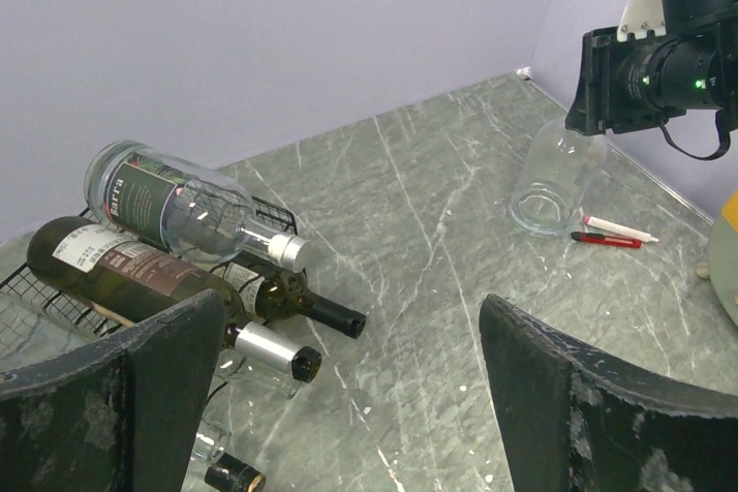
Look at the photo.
[INFO] gripper tip distance to the green label: 352 mm
[INFO] the wine bottle near (277, 295) distance from fingertips: 370 mm
